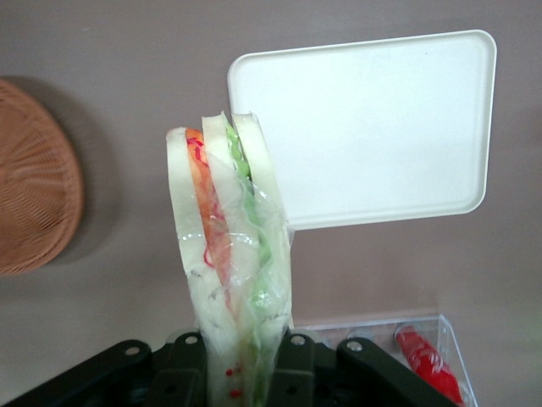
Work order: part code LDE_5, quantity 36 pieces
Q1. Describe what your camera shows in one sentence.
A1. A black gripper holds a wrapped sandwich above a grey-brown surface with a white rectangular tray, a round woven brown item and a clear container with a red object in it.

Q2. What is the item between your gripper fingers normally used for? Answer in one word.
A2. Eating

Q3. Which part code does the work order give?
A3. LDE_5

Q4. Quick one: the cream tray at 381,127 nearer the lens than the point at 28,379? Write 1 for yes and 0 for no.
A4. 1

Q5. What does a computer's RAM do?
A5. Temporarily holds data in use

Q6. Depth order question: does the reddish-brown wicker basket at 34,182 come after the point at 88,315 going away from the camera? Write 1 for yes and 0 for no.
A6. 0

Q7. How far does the sandwich at 230,254 lie from the point of view of this shot? Reply in plain English.
A7. The camera is 0.117m from the sandwich at 230,254.

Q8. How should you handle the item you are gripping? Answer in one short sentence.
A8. Hold it gently so it doesn't get squashed or lose its filling.

